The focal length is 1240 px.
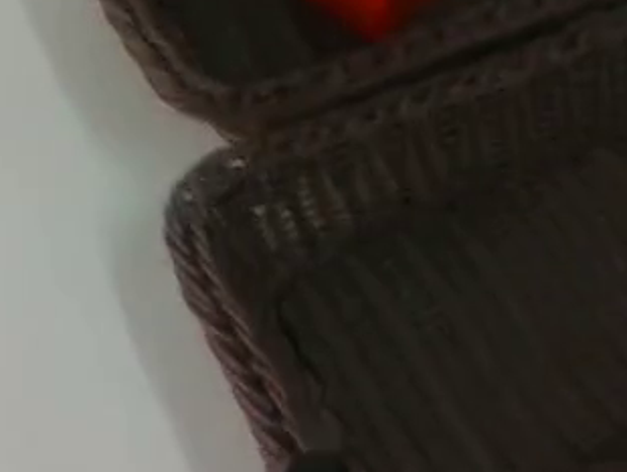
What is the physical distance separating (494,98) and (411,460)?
150 millimetres

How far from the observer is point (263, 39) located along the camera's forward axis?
22.17 inches

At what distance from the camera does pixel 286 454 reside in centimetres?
41.1

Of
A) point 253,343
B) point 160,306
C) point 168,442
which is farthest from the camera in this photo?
point 160,306

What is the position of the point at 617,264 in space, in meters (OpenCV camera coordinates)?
(0.127, 0.012, 0.515)

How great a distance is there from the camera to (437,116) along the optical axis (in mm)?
496

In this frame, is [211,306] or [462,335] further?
[462,335]

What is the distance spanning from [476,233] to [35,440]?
194 millimetres

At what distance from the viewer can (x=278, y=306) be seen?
493 mm

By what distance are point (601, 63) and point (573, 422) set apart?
0.499 ft

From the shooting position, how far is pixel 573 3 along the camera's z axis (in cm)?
51.8

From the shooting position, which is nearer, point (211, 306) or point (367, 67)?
point (211, 306)

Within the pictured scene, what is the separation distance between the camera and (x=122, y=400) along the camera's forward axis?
0.487 m

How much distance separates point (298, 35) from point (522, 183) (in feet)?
0.406

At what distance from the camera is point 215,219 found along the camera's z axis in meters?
0.464

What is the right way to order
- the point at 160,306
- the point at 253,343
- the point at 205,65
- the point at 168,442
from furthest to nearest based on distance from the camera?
the point at 205,65 → the point at 160,306 → the point at 168,442 → the point at 253,343

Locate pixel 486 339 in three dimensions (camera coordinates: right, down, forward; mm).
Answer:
(69, 41, 491)

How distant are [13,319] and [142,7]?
13.5cm

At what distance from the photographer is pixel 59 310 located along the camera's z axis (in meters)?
0.507

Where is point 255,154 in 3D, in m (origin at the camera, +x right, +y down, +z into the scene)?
(-0.022, -0.031, 0.475)

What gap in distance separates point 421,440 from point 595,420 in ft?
0.224

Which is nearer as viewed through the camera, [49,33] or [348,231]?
[348,231]

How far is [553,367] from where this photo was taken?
487 millimetres
